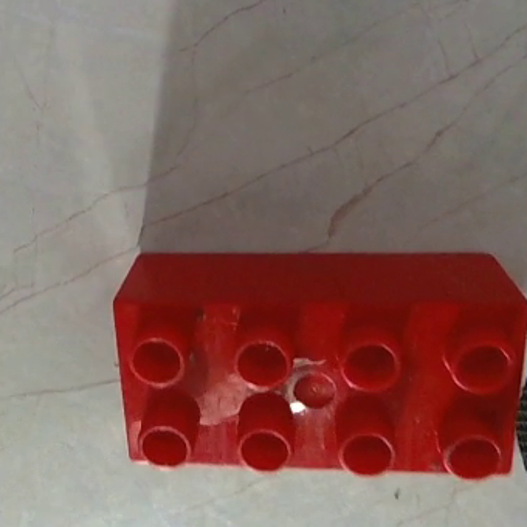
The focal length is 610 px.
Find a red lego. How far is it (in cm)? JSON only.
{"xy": [360, 363], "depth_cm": 9.2}
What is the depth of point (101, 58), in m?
0.104
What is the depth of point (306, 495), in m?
0.126
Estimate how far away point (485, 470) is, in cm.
9.3
